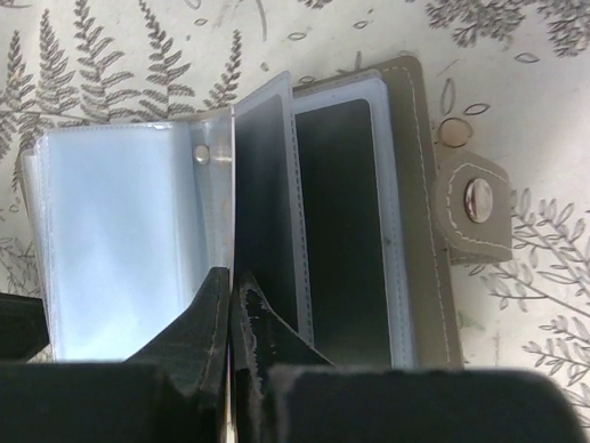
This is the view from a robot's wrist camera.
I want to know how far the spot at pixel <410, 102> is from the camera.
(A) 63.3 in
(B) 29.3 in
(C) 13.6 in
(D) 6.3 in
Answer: (D) 6.3 in
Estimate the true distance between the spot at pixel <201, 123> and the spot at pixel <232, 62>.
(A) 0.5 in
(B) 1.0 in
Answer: (B) 1.0 in
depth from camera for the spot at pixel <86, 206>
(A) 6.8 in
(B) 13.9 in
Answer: (A) 6.8 in
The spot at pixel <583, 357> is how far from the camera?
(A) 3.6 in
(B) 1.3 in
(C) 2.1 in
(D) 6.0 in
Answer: (D) 6.0 in
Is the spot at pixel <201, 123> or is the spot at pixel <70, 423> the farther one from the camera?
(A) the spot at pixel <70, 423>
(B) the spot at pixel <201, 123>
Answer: (B) the spot at pixel <201, 123>
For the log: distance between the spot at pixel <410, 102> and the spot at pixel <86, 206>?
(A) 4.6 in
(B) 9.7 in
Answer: (A) 4.6 in
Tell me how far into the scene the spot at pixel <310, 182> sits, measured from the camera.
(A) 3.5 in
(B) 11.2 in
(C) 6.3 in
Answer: (C) 6.3 in
